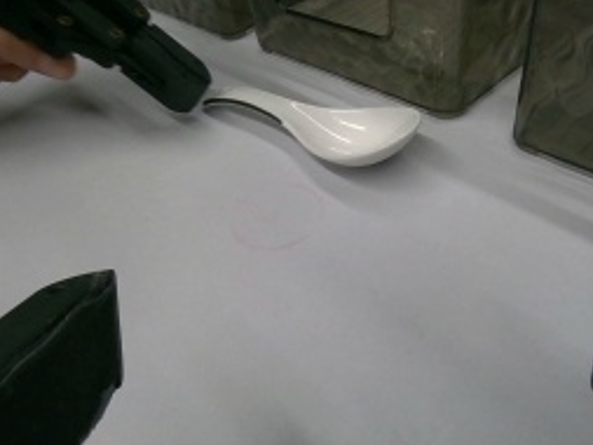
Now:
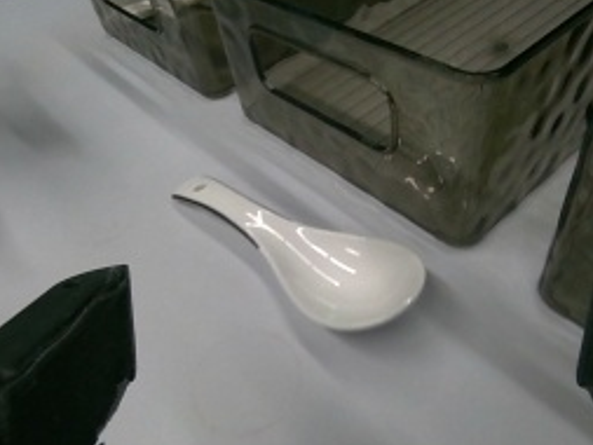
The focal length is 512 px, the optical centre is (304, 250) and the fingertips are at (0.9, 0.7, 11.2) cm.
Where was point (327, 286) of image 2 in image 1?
[340, 142]
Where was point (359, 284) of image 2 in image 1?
[367, 139]
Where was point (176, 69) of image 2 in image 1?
[198, 16]
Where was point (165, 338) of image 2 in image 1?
[205, 195]
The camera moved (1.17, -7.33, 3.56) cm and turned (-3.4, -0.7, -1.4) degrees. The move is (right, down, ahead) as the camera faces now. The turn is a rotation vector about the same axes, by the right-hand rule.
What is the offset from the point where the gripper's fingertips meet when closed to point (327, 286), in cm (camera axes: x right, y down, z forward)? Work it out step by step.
Same point in image 1: (340, 142)
Lens distortion: small
Corrected for the turn = (340, 142) rotated by (3.4, 0.7, 1.4) degrees = (350, 111)
Disparity in y = 111 - 286 = -175 px
Pixels from centre = 111 - 250 = -139 px
Depth = (focal length × move down - pixels from centre × move ahead) / disparity = (512 × (-7.33) - (-139) × 3.56) / (-175) = (-3752.96 - (-494.84)) / (-175) = -3258.12 / (-175) = 18.6 cm
Right of the camera = (x - centre x) × depth / focal length = (327 - 304) × 18.6 / 512 = 0.8 cm
Down from the camera = (y - centre y) × depth / focal length = (286 - 250) × 18.6 / 512 = 1.3 cm
Offset = (right, down, depth) - fingertips = (0.8, 1.3, 18.6) - (0.9, 0.7, 11.2) = (-0.1, 0.6, 7.4) cm
Between the fingers? no
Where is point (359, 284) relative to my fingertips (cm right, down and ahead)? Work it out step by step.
Same point in image 1: (367, 139)
Lens distortion: small
Corrected for the turn = (367, 139) rotated by (3.4, 0.7, 1.4) degrees = (377, 108)
Disparity in y = 108 - 284 = -176 px
Pixels from centre = 108 - 250 = -142 px
Depth = (focal length × move down - pixels from centre × move ahead) / disparity = (512 × (-7.33) - (-142) × 3.56) / (-176) = (-3752.96 - (-505.52)) / (-176) = -3247.44 / (-176) = 18.5 cm
Right of the camera = (x - centre x) × depth / focal length = (359 - 304) × 18.5 / 512 = 2.0 cm
Down from the camera = (y - centre y) × depth / focal length = (284 - 250) × 18.5 / 512 = 1.2 cm
Offset = (right, down, depth) - fingertips = (2.0, 1.2, 18.5) - (0.9, 0.7, 11.2) = (1.1, 0.5, 7.3) cm
Between the fingers? no
